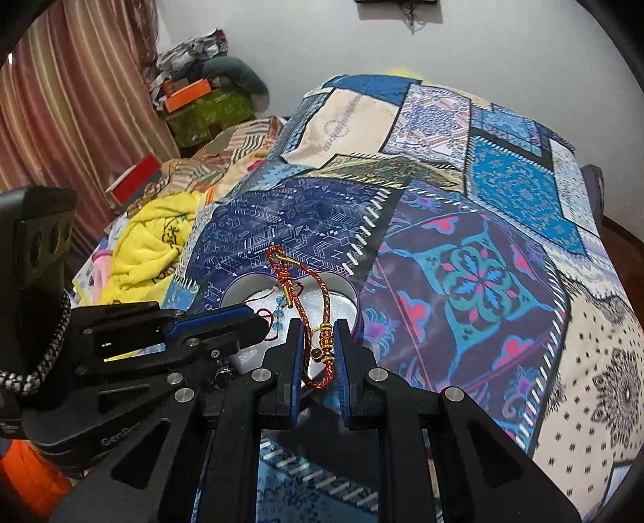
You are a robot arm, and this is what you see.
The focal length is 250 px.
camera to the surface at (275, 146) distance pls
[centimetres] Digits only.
48.4
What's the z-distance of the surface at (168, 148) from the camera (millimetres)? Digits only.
1401
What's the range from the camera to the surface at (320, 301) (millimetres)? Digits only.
175
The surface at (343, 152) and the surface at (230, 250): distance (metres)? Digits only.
0.317
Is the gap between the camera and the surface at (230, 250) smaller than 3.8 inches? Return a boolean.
false
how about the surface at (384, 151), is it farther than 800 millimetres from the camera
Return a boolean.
false
